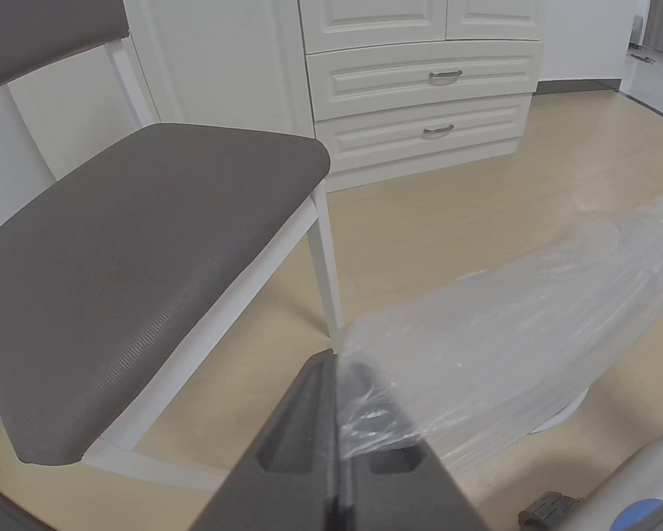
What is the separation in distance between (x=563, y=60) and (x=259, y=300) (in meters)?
2.097

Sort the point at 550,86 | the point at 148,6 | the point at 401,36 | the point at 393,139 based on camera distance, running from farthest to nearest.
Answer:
the point at 550,86
the point at 393,139
the point at 401,36
the point at 148,6

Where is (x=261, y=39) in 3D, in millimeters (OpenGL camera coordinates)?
(-169, 514, -558)

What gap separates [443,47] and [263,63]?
0.490 meters

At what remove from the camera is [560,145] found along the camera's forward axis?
1.022 meters

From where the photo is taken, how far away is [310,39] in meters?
0.582

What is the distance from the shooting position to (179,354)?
0.222m

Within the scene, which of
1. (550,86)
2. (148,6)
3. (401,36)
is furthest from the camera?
(550,86)

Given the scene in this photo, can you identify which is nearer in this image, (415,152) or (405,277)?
(405,277)

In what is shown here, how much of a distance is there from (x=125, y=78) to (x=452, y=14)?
0.797 m

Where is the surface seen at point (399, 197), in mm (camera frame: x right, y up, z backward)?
(215, 213, -919)

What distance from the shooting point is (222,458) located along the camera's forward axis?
49.9cm

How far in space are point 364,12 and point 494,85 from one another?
0.486 m

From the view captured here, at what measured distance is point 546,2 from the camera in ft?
1.858

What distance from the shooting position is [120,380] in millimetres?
158

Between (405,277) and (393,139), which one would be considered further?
(393,139)

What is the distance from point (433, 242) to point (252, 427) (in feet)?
1.983

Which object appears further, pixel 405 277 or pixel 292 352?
pixel 405 277

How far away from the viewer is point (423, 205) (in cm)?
87.9

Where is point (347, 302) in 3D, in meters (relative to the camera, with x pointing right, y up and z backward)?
(0.036, -0.085, -0.697)

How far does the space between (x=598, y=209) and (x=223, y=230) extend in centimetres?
112.1

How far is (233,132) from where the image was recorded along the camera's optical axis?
36.1 centimetres

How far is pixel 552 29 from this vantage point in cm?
108.6
